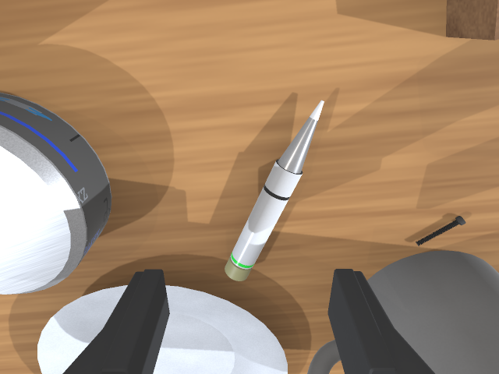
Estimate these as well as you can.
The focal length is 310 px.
The plate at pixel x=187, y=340 lies to the gripper's left.
For pointing at the marker, the required shift in the wrist image is up.
To line the gripper up with the spot at pixel x=189, y=351, it needs to move 39 millimeters to the left.
Between the bolt and the spot at pixel x=125, y=172, the end effector is closest to the spot at pixel x=125, y=172.
To be level with the marker, the gripper must still advance 32 millimeters.
